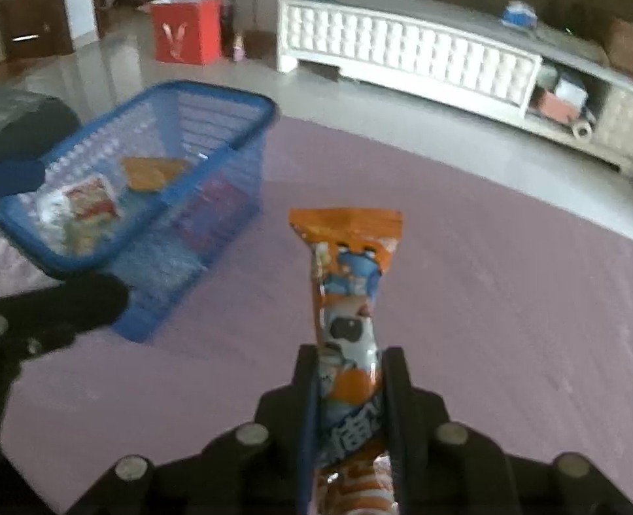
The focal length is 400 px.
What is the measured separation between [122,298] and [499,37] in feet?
5.29

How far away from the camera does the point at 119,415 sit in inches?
11.59

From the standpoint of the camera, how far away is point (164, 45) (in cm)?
189.5

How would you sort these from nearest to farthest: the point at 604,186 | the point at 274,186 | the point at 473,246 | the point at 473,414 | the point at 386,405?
the point at 386,405, the point at 473,414, the point at 473,246, the point at 274,186, the point at 604,186

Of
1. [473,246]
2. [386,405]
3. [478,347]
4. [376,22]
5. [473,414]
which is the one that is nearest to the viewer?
[386,405]

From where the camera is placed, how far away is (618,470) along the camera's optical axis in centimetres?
24.5

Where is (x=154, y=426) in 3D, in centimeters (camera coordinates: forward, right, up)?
(29.0, -13.5, -13.7)

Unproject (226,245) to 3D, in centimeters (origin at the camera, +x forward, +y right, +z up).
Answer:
(40.7, -9.3, 1.3)

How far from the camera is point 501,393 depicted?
0.31m

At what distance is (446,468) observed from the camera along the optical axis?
0.07 meters

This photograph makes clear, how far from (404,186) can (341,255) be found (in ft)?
1.32

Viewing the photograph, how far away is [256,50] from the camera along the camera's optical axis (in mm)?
2041

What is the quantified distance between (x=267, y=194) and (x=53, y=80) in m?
2.53

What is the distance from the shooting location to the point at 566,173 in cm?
132.3

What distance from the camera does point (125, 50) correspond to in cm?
227.0

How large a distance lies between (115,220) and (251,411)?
0.784ft

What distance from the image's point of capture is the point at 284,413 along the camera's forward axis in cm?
8.6

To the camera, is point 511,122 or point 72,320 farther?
point 511,122

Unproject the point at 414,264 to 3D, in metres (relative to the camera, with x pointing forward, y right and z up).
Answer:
(0.412, 0.103, -0.007)

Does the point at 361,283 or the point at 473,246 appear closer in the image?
the point at 361,283

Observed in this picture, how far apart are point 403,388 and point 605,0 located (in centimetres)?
195.4

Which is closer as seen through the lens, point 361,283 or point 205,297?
point 361,283

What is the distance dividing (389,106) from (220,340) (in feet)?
4.87
